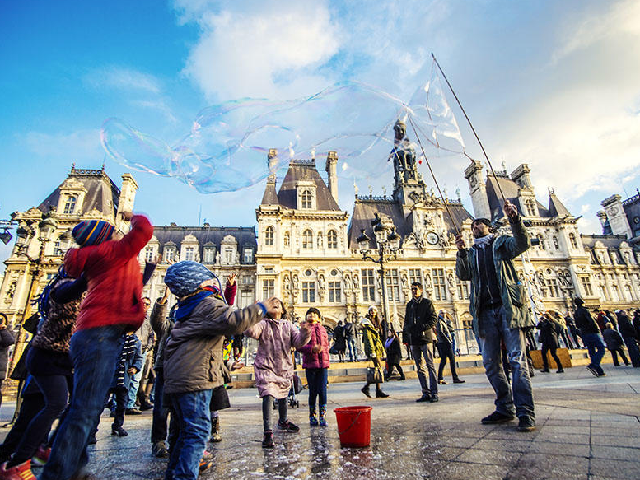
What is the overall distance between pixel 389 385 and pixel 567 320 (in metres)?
16.9

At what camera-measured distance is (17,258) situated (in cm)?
2935

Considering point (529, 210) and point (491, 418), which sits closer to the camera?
point (491, 418)

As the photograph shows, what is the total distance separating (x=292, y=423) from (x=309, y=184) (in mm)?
28093

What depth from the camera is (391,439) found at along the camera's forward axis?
10.5 feet

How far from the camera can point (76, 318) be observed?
308 cm

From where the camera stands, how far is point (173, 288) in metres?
2.72

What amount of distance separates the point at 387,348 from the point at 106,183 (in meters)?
36.7

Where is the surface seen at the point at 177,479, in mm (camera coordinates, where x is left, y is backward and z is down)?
(861, -2077, 1461)

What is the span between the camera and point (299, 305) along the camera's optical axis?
27060mm

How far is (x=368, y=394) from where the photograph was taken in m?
6.58

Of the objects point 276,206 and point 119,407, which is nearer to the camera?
point 119,407

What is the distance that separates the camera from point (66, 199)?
3211 centimetres

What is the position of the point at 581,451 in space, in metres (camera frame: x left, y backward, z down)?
(-1.86, -2.28, 1.51)

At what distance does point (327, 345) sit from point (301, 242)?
79.7ft

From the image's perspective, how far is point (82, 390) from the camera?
2322 millimetres

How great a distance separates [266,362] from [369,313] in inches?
193

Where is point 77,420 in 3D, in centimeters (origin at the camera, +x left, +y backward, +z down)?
(158, -227, 118)

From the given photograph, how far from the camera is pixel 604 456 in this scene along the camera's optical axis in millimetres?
2140

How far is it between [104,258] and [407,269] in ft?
95.3

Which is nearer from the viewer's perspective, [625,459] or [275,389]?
[625,459]

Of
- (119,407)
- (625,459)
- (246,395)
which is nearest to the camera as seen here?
(625,459)

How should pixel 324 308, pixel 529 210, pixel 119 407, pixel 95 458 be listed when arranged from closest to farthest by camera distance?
pixel 95 458 < pixel 119 407 < pixel 324 308 < pixel 529 210
